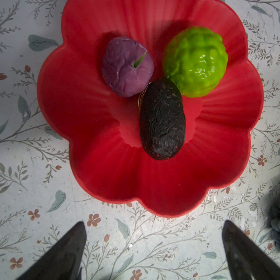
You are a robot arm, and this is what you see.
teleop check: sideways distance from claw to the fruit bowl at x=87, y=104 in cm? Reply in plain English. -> Roughly 7.5 cm left.
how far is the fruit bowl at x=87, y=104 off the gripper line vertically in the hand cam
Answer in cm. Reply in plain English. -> The fruit bowl at x=87, y=104 is 4.0 cm up.
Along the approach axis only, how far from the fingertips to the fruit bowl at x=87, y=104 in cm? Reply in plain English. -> Approx. 12.0 cm.
